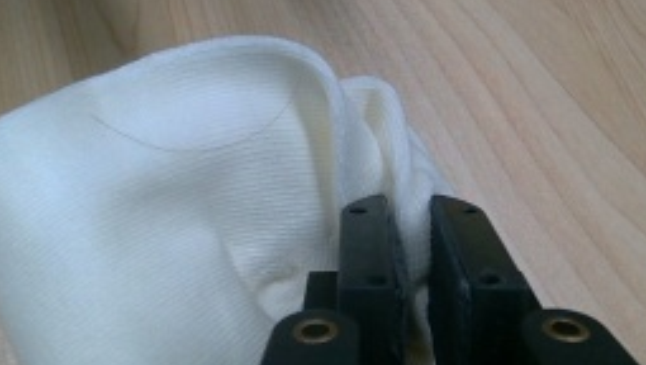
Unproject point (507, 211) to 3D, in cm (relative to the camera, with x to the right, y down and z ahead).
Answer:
(4.7, 0.7, 13.7)

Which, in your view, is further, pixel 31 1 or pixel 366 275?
pixel 31 1

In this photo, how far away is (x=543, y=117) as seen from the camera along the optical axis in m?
0.153

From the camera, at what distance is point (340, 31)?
0.158m

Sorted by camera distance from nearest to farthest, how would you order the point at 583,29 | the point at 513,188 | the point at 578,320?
the point at 578,320, the point at 513,188, the point at 583,29

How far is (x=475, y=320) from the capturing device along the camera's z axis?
0.072 metres

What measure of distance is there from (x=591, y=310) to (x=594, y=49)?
0.283 ft

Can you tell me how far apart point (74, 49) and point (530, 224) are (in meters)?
0.123

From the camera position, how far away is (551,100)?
157 mm

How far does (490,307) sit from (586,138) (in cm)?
10.0

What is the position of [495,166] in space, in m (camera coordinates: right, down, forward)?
(0.046, -0.004, 0.143)

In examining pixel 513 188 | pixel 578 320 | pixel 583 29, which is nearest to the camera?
pixel 578 320

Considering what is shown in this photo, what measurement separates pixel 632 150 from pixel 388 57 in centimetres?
7.5

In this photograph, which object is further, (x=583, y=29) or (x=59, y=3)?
(x=583, y=29)

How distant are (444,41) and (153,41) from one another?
81 millimetres

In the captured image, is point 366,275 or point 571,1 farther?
point 571,1

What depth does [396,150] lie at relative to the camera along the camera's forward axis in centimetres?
10.6

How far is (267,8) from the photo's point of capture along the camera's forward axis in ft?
0.519

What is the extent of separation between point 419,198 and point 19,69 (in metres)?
0.102

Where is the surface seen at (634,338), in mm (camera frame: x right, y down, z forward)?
(75, 38, 125)

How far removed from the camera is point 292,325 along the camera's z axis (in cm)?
7.0

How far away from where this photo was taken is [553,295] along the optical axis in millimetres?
128

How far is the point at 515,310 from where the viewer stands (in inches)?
2.81
